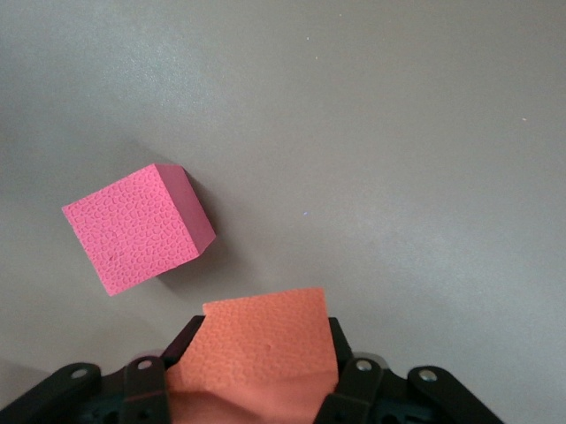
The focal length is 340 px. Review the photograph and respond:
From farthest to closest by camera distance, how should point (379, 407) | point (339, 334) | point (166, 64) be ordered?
point (166, 64)
point (339, 334)
point (379, 407)

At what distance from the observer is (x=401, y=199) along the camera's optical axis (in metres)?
0.262

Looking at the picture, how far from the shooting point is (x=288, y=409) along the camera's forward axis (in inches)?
3.92

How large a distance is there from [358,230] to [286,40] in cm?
15.1

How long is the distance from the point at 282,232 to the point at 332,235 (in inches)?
1.53

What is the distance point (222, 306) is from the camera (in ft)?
0.461

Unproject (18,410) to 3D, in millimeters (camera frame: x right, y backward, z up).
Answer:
(-65, -83, -47)

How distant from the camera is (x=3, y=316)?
10.38 inches

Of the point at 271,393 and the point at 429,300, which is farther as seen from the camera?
the point at 429,300

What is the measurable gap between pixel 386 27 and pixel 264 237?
7.02 inches

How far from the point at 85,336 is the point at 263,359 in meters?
0.223

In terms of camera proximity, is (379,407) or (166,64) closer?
(379,407)

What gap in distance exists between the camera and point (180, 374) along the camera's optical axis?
0.106 metres

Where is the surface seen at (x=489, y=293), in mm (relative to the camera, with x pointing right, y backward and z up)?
(164, -274, -63)

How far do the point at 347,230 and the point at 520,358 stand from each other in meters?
0.183

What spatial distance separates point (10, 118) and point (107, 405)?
247 mm

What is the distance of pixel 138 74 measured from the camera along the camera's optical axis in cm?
24.6

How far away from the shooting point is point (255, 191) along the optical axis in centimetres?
25.8

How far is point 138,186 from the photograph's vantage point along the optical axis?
0.195 m

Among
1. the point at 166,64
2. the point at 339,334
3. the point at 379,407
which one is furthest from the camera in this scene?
the point at 166,64

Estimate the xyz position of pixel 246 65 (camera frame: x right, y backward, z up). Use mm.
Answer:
(-29, -248, 109)

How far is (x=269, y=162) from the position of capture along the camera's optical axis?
0.256m

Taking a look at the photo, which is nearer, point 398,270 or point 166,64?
point 166,64
